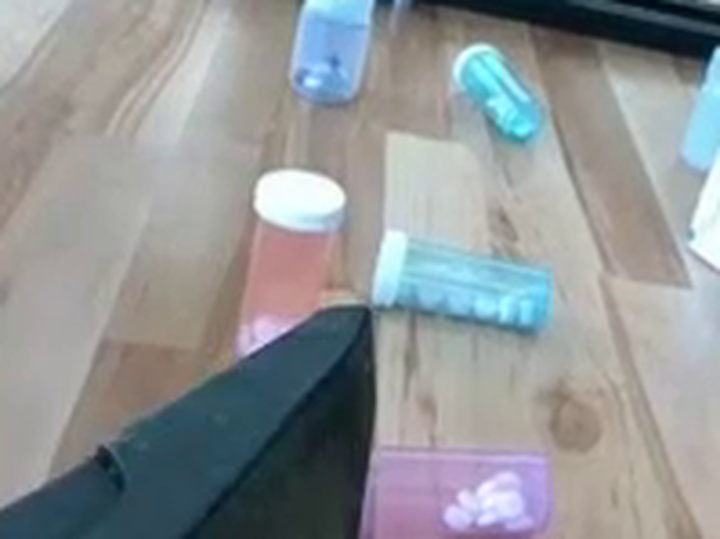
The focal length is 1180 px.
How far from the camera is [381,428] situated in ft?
1.23

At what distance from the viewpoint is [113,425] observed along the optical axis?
35.6 centimetres

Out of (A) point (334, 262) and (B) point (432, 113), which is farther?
(B) point (432, 113)

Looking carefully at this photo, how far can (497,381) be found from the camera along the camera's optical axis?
0.41 m

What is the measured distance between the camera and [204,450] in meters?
0.08

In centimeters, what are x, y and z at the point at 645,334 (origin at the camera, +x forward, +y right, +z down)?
(44.7, 11.1, 2.5)

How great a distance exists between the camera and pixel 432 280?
1.401ft

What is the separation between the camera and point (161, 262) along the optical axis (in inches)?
17.00

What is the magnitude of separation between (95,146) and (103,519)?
43.8 cm

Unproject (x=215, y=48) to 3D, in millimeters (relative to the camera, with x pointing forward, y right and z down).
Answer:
(607, -71, -112)

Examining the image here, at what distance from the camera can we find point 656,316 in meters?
0.46

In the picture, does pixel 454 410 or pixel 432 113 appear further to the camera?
pixel 432 113

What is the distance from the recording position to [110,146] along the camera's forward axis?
19.54 inches

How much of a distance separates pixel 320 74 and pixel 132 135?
0.11 m

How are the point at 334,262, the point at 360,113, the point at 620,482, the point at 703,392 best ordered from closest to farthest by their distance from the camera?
the point at 620,482 → the point at 703,392 → the point at 334,262 → the point at 360,113

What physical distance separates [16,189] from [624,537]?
254mm

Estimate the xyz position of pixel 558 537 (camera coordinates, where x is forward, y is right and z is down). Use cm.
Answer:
(34.4, 5.9, 7.8)

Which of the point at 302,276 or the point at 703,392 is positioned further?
the point at 703,392

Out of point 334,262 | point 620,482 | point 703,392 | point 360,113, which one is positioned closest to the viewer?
point 620,482

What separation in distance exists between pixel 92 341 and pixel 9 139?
0.444 feet

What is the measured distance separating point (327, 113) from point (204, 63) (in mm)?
69

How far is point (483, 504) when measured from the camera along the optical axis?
0.34 metres

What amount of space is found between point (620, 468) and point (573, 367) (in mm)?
53
